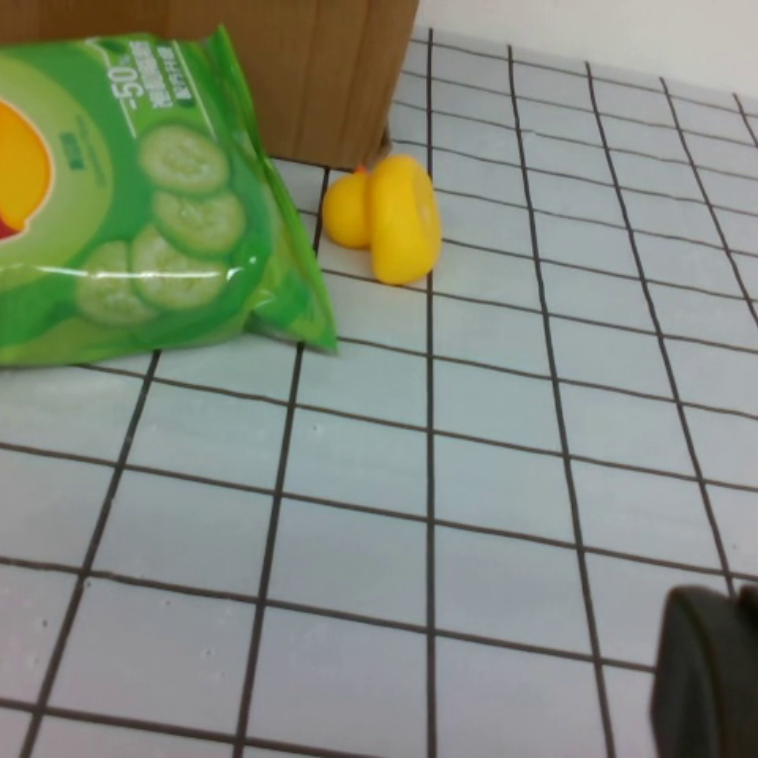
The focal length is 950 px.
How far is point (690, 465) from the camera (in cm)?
34.3
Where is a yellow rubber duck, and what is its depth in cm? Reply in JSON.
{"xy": [387, 213], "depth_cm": 36.6}
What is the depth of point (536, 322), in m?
0.386
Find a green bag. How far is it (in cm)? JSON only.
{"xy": [54, 204], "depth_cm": 28.8}
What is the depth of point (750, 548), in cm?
31.9
